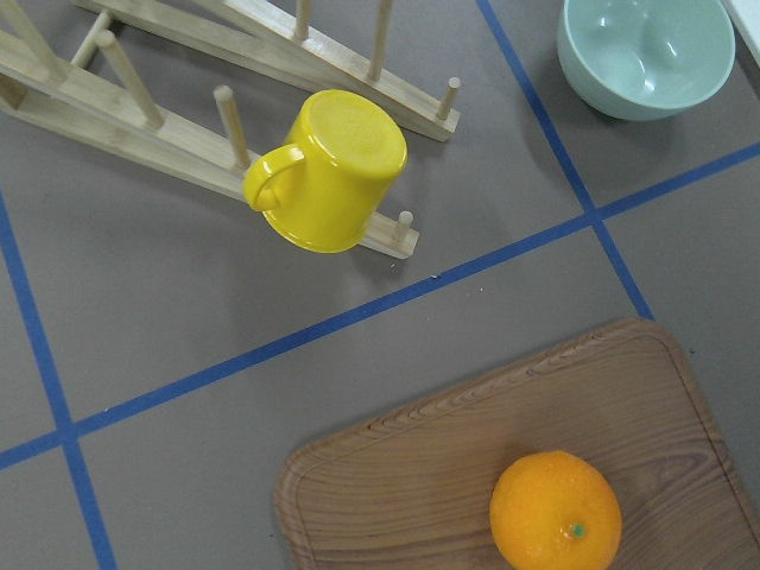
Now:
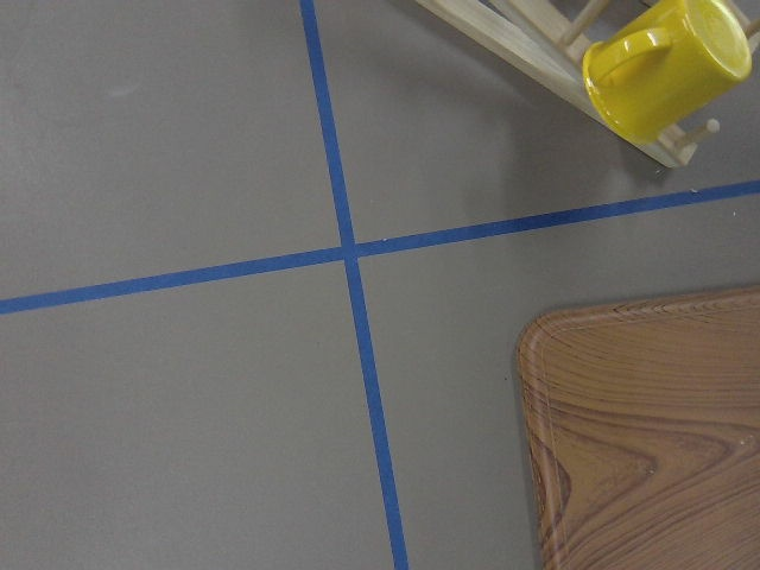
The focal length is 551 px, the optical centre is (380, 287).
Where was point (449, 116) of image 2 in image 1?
[159, 260]
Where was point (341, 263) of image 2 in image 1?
[58, 449]
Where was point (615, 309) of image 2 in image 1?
[372, 425]
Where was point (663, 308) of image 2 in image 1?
[423, 411]
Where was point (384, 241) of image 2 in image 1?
[105, 410]
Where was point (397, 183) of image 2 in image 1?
[111, 342]
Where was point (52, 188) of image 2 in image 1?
out of view
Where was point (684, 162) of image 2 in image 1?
[409, 252]
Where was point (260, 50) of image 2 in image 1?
out of view
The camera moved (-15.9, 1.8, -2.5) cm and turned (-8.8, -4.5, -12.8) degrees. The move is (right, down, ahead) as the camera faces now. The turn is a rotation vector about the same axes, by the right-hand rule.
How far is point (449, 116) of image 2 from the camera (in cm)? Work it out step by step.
Match in image 1: (159, 260)
Lens distortion: small
Without the rotation = (159, 260) rotated by (8.8, 4.5, 12.8) degrees = (223, 132)
Shift in x = 223 − 449 = -226 px
Pixels from centre = 223 − 380 = -157 px
Depth = (focal length × move right − pixels from centre × move ahead) / shift = (551 × (-15.9) − (-157) × (-2.5)) / (-226) = (-8760.9 − 392.5) / (-226) = -9153.4 / (-226) = 40.5 cm
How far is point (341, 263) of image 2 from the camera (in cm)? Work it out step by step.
Match in image 1: (58, 449)
Lens distortion: small
Without the rotation = (58, 449) rotated by (8.8, 4.5, 12.8) degrees = (103, 291)
Shift in x = 103 − 341 = -238 px
Pixels from centre = 103 − 380 = -277 px
Depth = (focal length × move right − pixels from centre × move ahead) / shift = (551 × (-15.9) − (-277) × (-2.5)) / (-238) = (-8760.9 − 692.5) / (-238) = -9453.4 / (-238) = 39.7 cm
